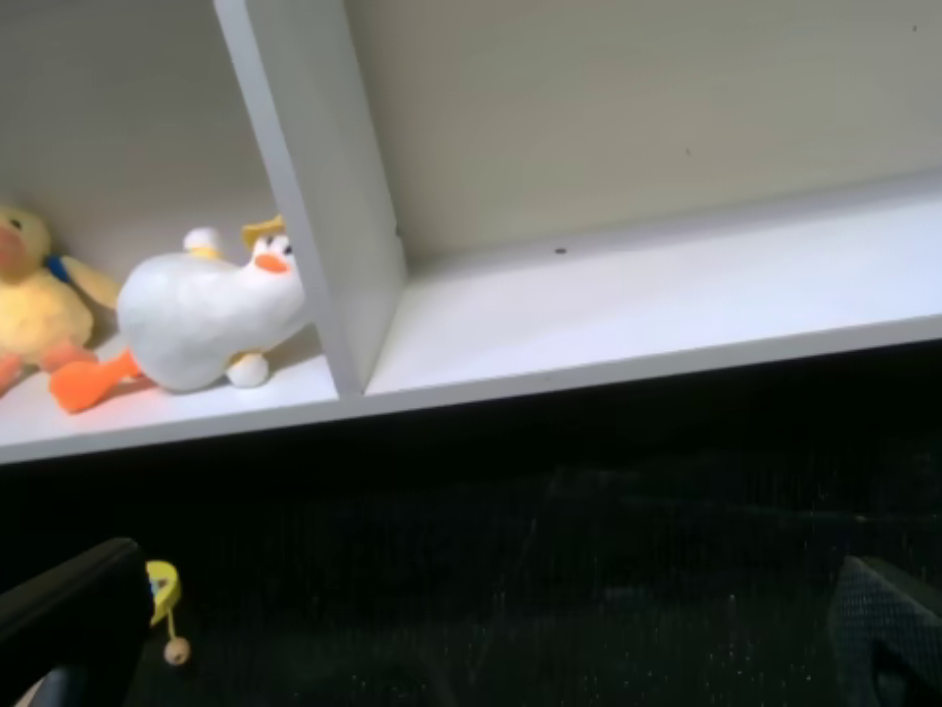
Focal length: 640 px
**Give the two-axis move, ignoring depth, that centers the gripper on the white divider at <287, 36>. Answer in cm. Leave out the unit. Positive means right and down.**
[-8.2, -6.8]

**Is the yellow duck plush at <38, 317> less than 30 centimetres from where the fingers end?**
No

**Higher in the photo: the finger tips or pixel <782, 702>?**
The finger tips

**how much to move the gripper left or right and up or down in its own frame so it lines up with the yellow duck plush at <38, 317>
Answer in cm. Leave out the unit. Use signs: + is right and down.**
[-28.8, 10.3]

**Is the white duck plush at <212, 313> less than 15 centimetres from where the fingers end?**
No

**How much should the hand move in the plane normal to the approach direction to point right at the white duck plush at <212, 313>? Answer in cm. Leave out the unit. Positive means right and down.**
[-13.3, 6.3]

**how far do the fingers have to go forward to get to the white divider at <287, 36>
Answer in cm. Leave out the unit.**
25.6

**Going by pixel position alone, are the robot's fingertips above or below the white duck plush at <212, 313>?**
Below

